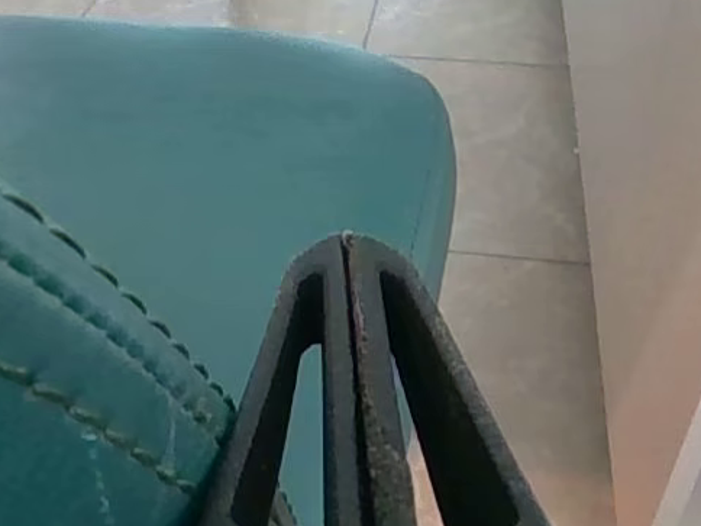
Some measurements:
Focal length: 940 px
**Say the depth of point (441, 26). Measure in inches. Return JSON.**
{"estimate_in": 73.4}

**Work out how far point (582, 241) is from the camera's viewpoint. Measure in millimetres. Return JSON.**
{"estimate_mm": 1324}

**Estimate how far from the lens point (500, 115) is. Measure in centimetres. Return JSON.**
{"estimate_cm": 159.5}

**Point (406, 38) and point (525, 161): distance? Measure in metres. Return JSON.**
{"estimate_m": 0.450}

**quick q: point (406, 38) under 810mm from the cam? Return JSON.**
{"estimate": false}

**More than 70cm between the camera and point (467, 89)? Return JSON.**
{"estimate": true}

